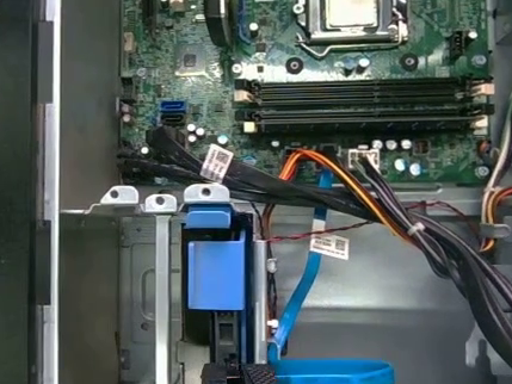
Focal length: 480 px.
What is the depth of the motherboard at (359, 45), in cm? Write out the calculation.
True size ≈ 24.5 cm
Edges: (122, 42), (487, 48)
Size in the image = √((487 - 122)² + (48 - 42)²) = 365 px
Depth = focal length × true size / size in the image = 480 × 24.5 / 365 = 32.2 cm
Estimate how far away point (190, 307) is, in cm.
18.1
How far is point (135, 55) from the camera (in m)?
0.334
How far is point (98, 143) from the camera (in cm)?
27.0
